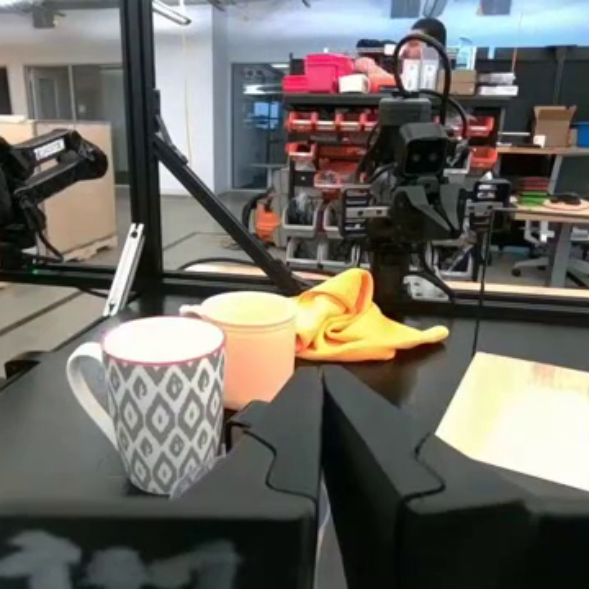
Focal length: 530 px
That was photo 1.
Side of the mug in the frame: left.
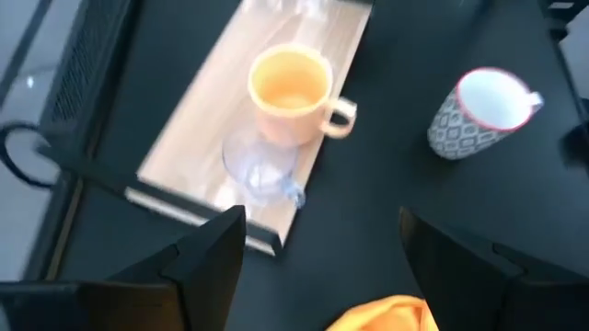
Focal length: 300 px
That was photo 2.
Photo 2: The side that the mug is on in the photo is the right.
